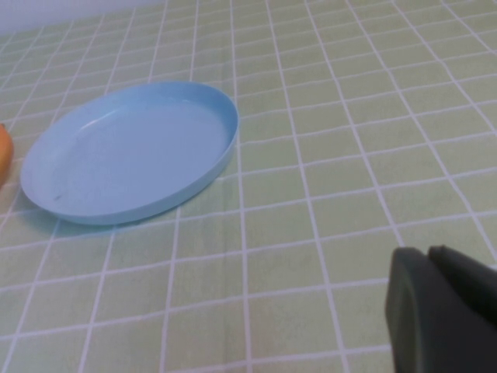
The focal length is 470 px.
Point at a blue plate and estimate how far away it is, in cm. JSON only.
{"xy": [133, 151], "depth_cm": 40.4}
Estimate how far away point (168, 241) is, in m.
0.320
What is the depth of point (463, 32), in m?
0.487
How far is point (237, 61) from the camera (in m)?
0.505
